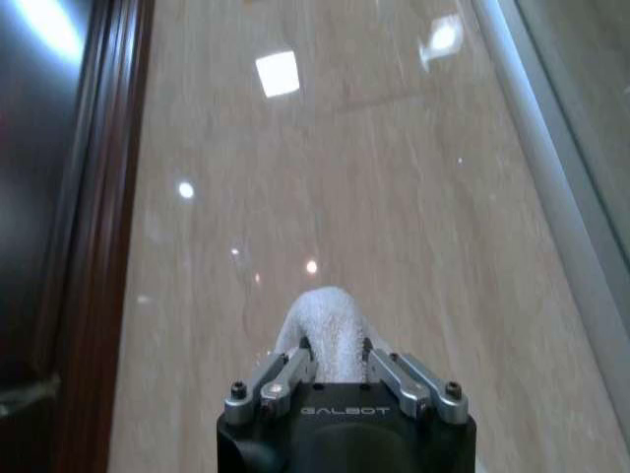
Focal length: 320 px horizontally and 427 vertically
How far off is pixel (500, 256) from whoever took this picture (inches)?
13.7 inches
Which is at a greater distance from the camera, pixel (29, 319) or pixel (171, 96)?
pixel (171, 96)
Are the camera and pixel (584, 389) less than 9 inches apart? Reply YES or NO.
NO
Who is nearer to the camera, pixel (237, 157) or pixel (601, 249)?
pixel (601, 249)
Judging from the image, how far is pixel (601, 249) from pixel (237, 157) (inches)?
16.4 inches
What depth would a depth sensor at the camera report for pixel (377, 218) (inches)?
15.0 inches
How far is it from pixel (377, 218) over to pixel (29, 319) (inches)?
15.2 inches
need distance pixel (584, 389) to pixel (500, 256)
In inches, please.
4.6 inches
